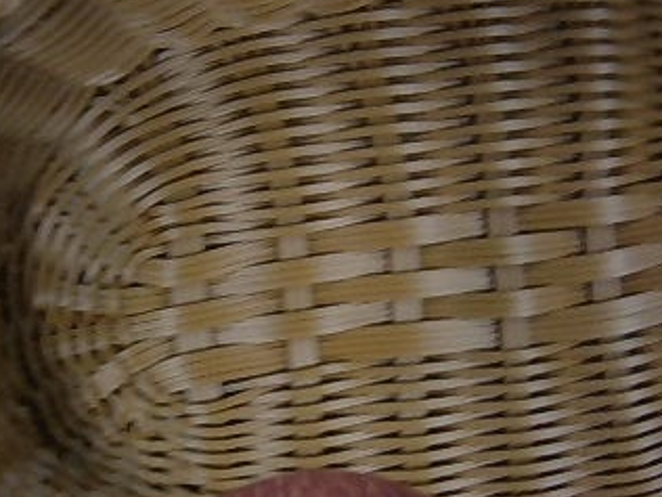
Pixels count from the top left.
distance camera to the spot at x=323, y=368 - 30.4cm
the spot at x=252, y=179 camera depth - 29.7cm
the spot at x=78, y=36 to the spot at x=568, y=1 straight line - 14.8cm
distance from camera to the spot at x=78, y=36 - 26.0cm
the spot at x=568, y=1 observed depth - 31.1cm
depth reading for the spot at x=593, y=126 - 31.2cm
